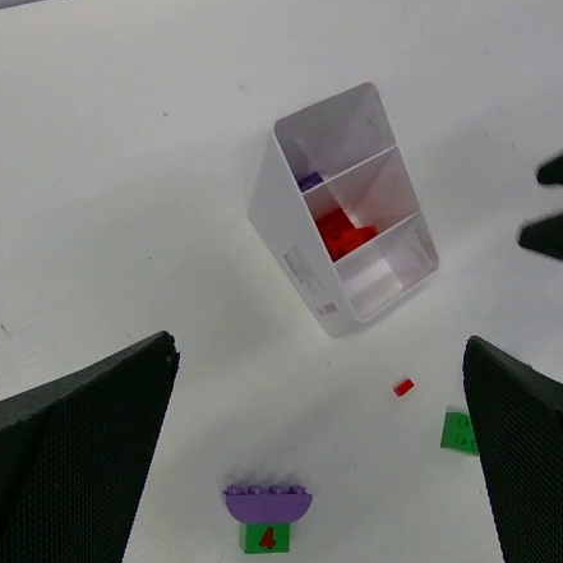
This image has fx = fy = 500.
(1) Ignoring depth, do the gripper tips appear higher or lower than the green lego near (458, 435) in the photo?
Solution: In the photo, the gripper tips appear higher than the green lego near (458, 435).
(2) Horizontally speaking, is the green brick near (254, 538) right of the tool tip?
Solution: no
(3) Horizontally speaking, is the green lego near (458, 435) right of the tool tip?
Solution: yes
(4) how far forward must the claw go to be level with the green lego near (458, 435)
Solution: Close to 9.2 centimeters.
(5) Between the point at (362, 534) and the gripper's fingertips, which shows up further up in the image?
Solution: In the image, the gripper's fingertips appear further up.
